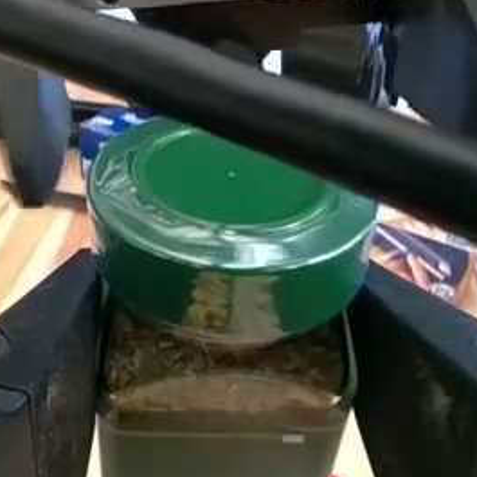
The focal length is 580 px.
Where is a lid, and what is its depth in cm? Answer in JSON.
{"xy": [231, 236], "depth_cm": 7.7}
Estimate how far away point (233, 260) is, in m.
0.07
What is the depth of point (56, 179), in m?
0.10
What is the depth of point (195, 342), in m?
0.09
